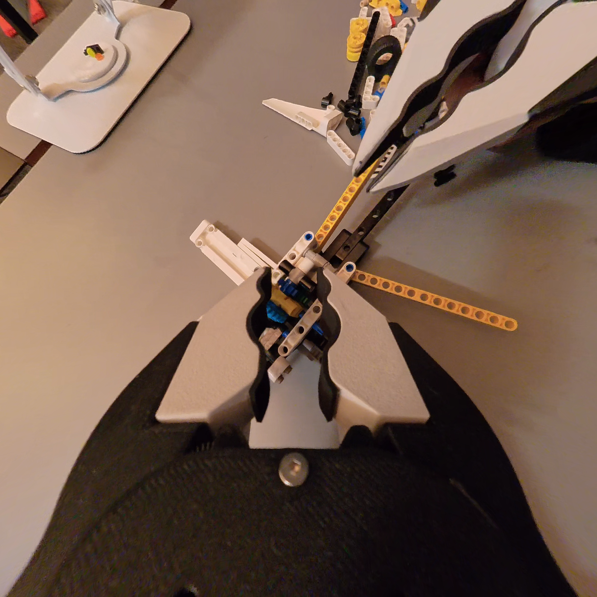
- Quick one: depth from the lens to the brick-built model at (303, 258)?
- 14.7 cm from the camera.
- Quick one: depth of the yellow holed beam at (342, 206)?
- 17.5 cm from the camera.
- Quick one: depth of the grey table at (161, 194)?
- 25.0 cm from the camera.
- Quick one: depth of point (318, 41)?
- 27.2 cm from the camera.
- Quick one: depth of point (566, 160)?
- 19.7 cm from the camera.
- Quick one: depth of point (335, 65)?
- 26.0 cm from the camera.
